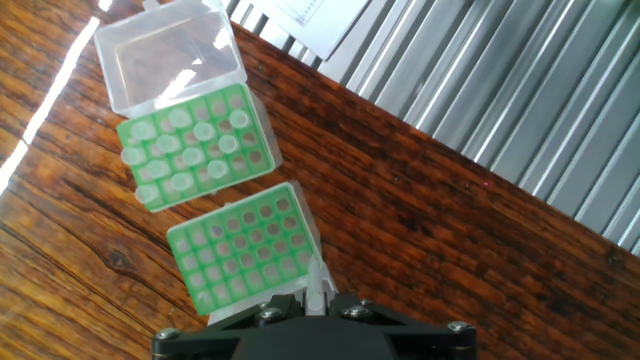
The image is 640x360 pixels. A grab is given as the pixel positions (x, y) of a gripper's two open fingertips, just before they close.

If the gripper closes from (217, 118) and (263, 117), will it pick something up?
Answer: Yes

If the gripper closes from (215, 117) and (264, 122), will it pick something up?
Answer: Yes

